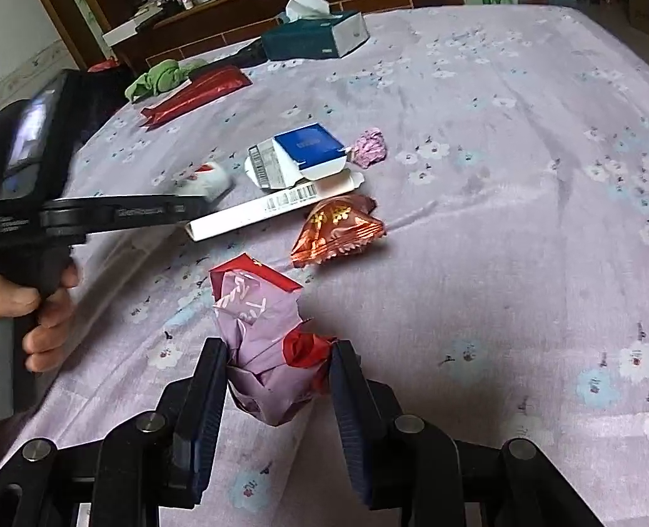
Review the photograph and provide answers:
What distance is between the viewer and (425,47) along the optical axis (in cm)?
44.2

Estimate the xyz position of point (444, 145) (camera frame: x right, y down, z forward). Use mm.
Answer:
(97, -92, 285)

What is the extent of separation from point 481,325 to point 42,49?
1948mm

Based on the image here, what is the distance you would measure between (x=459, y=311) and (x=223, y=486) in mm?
144

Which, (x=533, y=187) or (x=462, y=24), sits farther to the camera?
(x=462, y=24)

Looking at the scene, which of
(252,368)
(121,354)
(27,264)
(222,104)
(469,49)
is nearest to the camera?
(252,368)

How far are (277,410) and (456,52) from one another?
1.527 feet

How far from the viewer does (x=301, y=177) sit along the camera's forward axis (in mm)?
231

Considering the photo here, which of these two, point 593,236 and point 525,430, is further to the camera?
point 593,236

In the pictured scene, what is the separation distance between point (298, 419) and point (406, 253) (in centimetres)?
11.2

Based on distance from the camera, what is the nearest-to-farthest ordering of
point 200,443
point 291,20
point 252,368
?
1. point 200,443
2. point 252,368
3. point 291,20

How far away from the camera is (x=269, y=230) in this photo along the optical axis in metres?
0.272

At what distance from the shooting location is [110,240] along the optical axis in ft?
1.057

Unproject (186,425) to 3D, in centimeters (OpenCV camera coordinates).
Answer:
(-2.9, 3.6, 7.4)

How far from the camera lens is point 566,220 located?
0.673ft

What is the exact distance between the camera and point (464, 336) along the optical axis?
180 millimetres

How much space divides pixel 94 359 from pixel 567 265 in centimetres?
30.4

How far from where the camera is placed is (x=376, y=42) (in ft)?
1.624

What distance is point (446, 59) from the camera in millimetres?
403

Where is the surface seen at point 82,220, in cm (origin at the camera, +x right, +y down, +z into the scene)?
(-11.8, -2.1, 16.1)

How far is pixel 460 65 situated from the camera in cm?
38.1

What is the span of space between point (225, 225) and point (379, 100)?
22.5 cm

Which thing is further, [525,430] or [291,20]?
[291,20]
